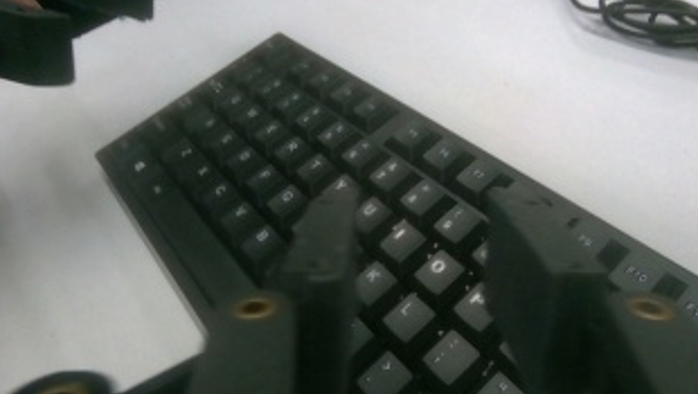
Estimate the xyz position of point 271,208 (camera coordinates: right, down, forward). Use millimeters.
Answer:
(-32, 5, 207)

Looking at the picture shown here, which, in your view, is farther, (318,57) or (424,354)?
(318,57)

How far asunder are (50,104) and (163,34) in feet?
0.302

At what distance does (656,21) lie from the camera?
25.1 centimetres

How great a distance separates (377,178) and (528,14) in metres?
0.165

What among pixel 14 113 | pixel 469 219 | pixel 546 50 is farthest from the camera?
pixel 14 113

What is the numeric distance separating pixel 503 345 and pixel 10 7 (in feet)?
0.579

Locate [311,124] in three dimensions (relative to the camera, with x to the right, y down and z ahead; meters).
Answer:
(-0.017, -0.034, 0.234)

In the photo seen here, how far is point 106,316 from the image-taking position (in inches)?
8.59

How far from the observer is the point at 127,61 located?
14.14 inches

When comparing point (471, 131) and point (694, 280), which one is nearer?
point (694, 280)

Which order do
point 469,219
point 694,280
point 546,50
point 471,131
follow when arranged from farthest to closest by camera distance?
point 546,50
point 471,131
point 469,219
point 694,280

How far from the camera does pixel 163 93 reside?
322 mm

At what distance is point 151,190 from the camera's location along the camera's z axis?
0.237 m

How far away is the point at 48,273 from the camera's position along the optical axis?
24.4 cm

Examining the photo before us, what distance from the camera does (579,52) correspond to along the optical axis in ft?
0.839

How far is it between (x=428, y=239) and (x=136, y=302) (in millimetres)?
132

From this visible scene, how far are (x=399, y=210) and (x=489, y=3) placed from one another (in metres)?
0.184

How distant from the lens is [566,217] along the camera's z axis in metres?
0.170

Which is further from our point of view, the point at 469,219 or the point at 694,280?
the point at 469,219

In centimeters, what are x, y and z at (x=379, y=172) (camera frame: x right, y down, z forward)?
(1.3, -1.0, 20.3)

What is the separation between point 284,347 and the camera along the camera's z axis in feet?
0.207

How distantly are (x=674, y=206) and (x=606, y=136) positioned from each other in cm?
4.5
